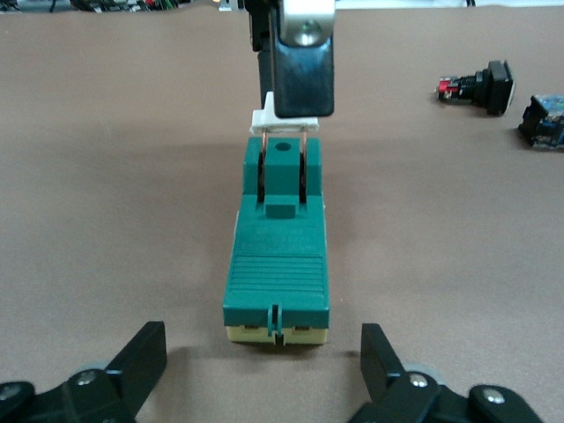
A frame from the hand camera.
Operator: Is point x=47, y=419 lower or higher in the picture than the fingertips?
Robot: lower
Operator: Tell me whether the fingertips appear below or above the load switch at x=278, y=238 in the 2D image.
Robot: below
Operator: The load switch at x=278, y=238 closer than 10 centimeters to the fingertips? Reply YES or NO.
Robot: YES
